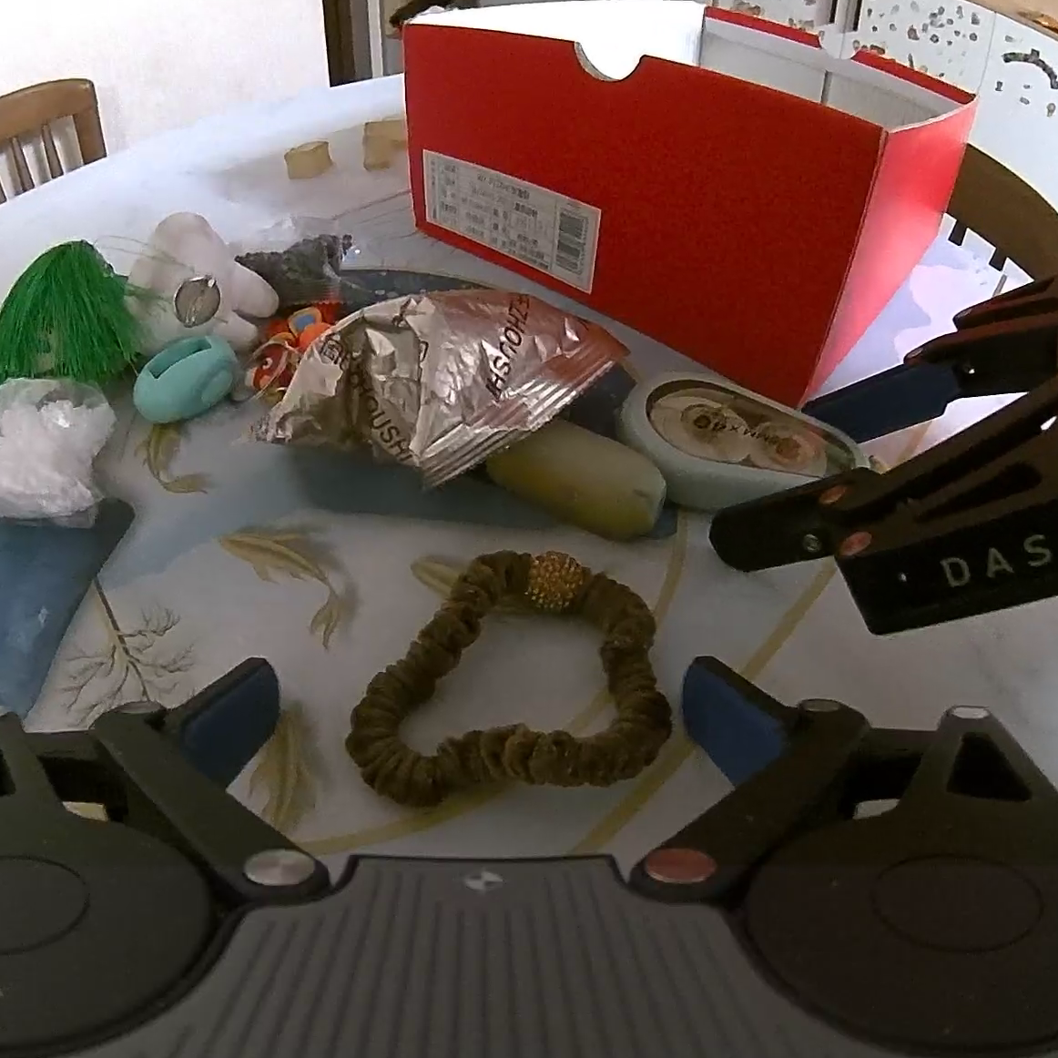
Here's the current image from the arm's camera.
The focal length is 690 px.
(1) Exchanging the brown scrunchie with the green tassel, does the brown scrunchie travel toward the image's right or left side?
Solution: left
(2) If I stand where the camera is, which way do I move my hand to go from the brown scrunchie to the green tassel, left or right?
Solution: left
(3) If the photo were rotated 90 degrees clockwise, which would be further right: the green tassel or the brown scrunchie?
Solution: the green tassel
